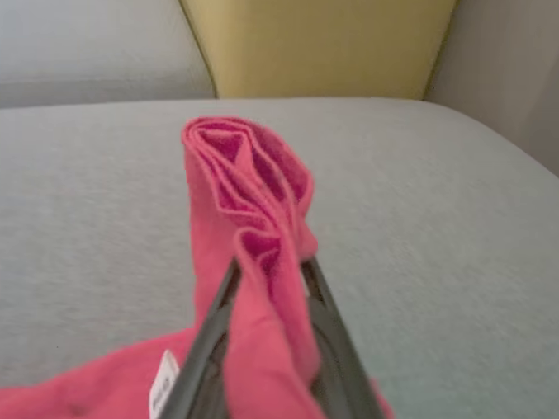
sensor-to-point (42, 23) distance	22.1 inches
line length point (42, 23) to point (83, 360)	22.2 inches
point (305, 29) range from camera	19.8 inches
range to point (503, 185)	13.7 inches
